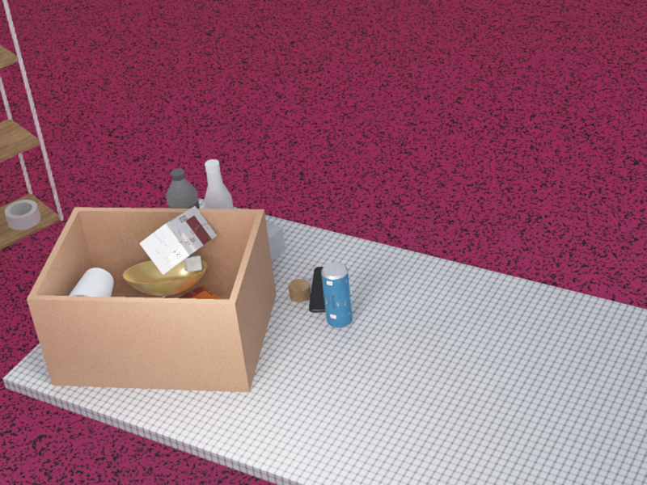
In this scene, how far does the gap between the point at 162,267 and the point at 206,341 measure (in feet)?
0.529

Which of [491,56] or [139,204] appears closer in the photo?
[139,204]

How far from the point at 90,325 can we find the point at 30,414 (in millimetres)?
1214

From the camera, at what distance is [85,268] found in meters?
2.606

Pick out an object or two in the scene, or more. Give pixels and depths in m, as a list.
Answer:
- can [336, 295]: 2.476 m
- box [178, 239]: 2.335 m

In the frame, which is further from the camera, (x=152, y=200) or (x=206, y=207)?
(x=152, y=200)

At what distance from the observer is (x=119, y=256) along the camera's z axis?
8.602ft

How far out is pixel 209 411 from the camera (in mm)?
2369

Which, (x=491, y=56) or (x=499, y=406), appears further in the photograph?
(x=491, y=56)

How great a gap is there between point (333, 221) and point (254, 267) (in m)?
1.665

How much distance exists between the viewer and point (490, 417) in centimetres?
229.1

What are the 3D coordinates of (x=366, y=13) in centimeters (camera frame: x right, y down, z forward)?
(18.3, -97.1, 528.5)

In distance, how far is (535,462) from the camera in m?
2.192

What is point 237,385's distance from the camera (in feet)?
7.857

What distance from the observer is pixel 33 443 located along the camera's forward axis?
11.062 feet

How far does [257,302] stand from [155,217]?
285 millimetres

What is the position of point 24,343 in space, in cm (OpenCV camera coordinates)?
(-88.9, 30.2, 371.5)

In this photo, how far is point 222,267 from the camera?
8.526 ft
